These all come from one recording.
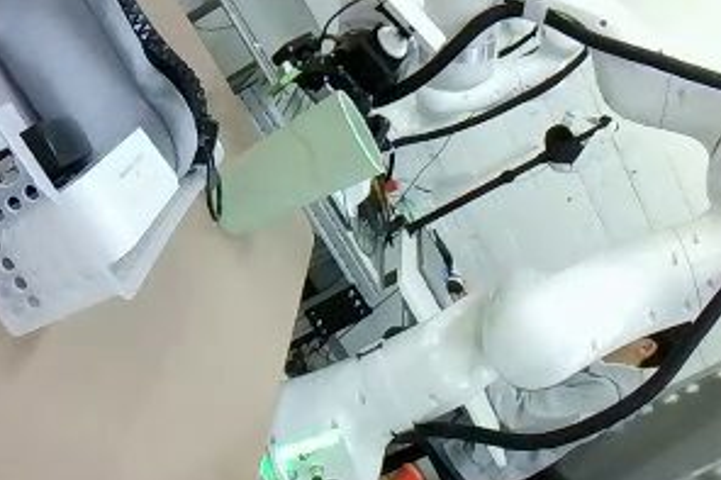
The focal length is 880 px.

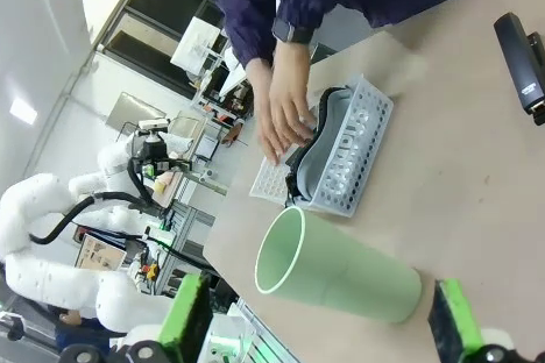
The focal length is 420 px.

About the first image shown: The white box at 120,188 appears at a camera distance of 48.3 centimeters.
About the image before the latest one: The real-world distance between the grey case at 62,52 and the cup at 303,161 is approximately 31.2 centimeters.
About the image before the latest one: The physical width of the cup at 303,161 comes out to 7.9 centimeters.
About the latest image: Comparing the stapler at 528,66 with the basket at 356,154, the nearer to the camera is the stapler.
